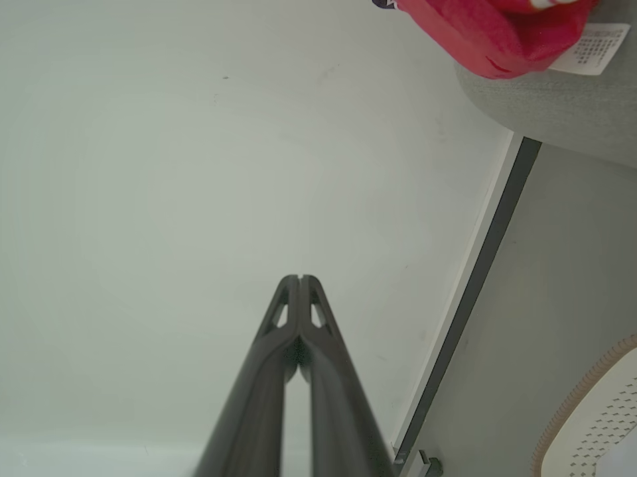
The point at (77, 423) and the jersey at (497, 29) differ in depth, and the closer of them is the jersey at (497, 29).
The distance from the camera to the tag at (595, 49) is 178 mm.
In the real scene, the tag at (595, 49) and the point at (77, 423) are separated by 1250 mm, point to point.
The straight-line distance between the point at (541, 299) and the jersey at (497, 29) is 594 mm.
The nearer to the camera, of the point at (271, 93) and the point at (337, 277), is the point at (271, 93).
